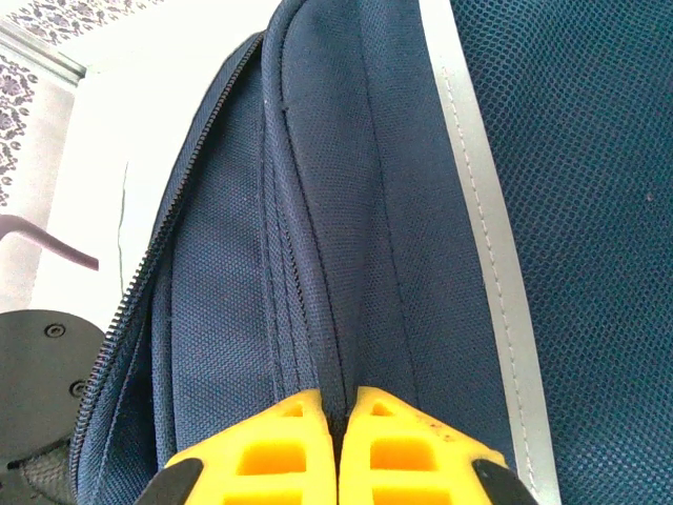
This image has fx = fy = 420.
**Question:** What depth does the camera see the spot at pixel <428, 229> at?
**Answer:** That's 4.6 in.

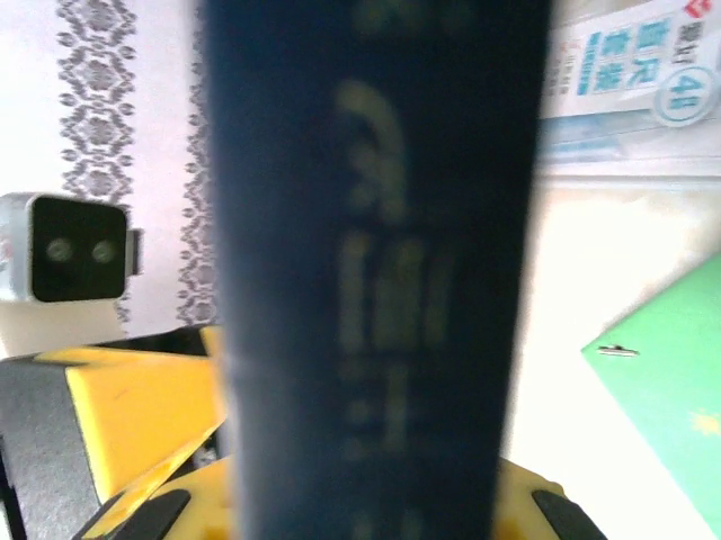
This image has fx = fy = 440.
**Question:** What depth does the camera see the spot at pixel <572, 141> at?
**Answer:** That's 8.9 in.

